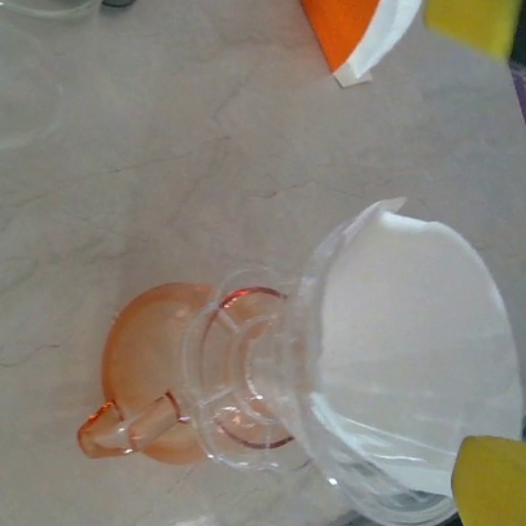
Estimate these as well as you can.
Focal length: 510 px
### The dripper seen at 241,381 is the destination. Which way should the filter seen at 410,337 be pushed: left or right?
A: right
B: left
B

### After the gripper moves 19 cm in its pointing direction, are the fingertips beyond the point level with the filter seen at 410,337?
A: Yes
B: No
A

